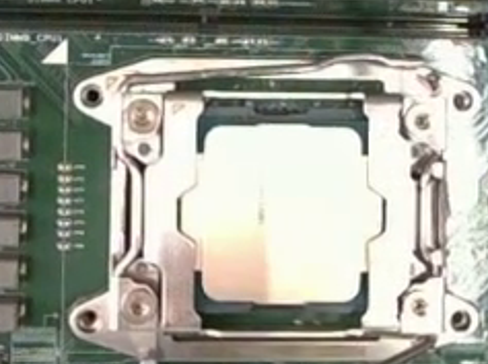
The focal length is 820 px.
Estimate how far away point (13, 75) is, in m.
0.203
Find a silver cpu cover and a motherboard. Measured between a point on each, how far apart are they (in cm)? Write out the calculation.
Silver cpu cover: at (276, 184), depth ≈ 19.7 cm
Motherboard: at (81, 136), depth ≈ 20.3 cm
Difference across the image ≈ 4.9 cm
Depth difference = 20.3 − 19.7 = 0.6 cm
Straight-line distance = √(difference across the image² + depth difference²) = √(4.9² + 0.6²) = 4.9 cm
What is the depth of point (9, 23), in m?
0.202
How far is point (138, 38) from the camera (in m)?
0.204
